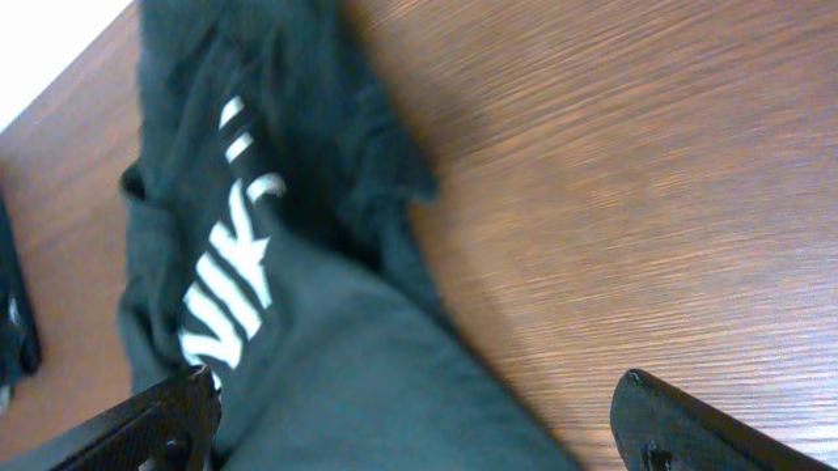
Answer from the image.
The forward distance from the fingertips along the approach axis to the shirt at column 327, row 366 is 6 in.
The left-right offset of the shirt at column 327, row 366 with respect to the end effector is 2 in to the left.
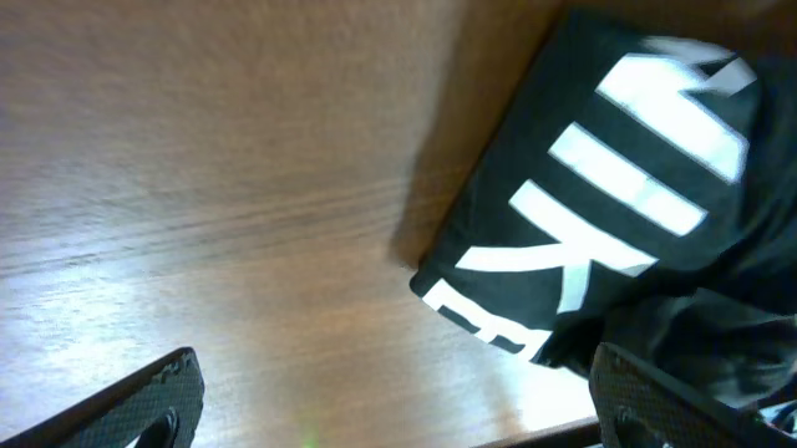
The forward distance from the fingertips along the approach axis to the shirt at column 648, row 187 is 4 in.
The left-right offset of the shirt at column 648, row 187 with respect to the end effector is 4 in to the right.
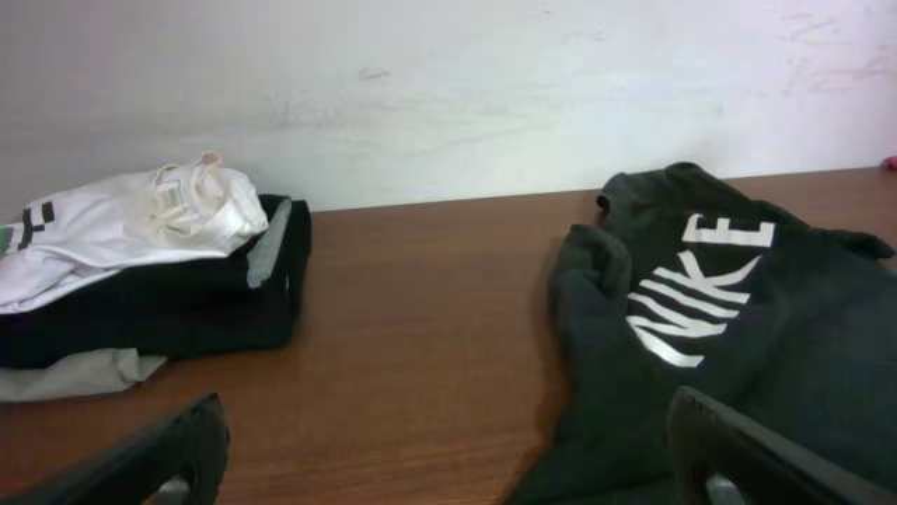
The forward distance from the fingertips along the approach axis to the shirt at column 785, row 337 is 9 in.
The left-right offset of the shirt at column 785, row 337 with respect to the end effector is 10 in to the right.
